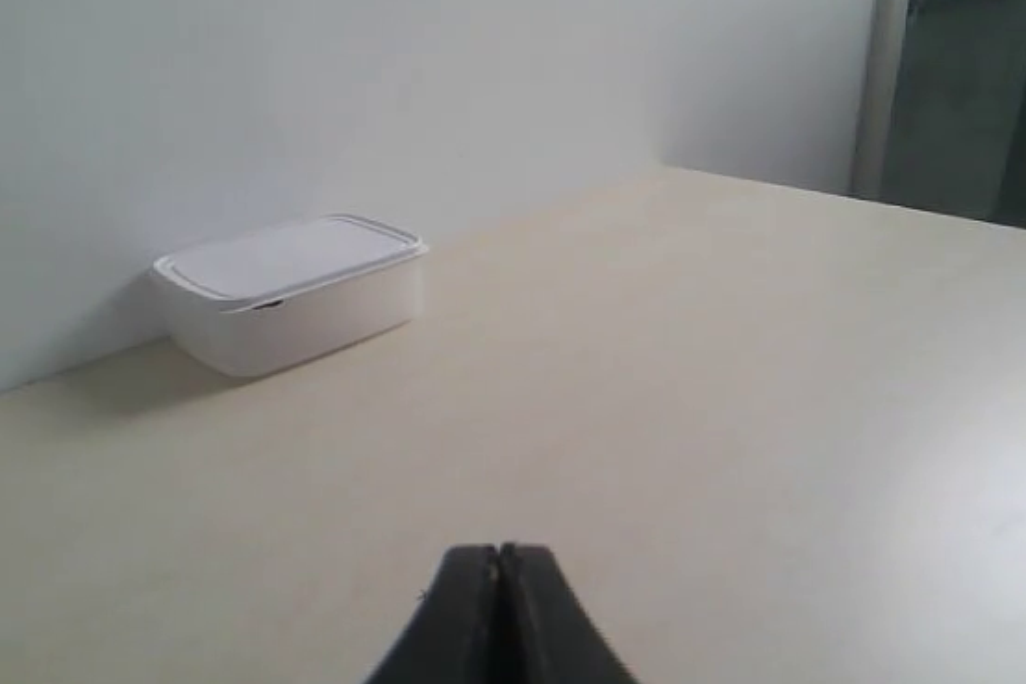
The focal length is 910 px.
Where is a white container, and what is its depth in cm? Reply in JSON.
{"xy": [260, 303], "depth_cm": 61.5}
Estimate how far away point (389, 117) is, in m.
0.805
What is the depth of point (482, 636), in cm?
9.1
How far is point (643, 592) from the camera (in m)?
0.431
